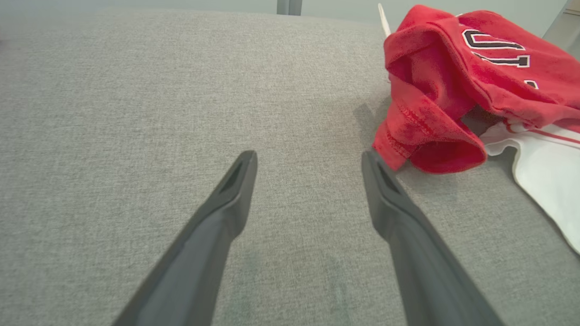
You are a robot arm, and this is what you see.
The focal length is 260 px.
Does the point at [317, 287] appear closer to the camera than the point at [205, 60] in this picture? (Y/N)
Y.
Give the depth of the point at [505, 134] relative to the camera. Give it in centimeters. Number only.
22.1
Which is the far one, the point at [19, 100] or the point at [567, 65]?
point at [567, 65]
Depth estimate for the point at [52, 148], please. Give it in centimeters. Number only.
17.4
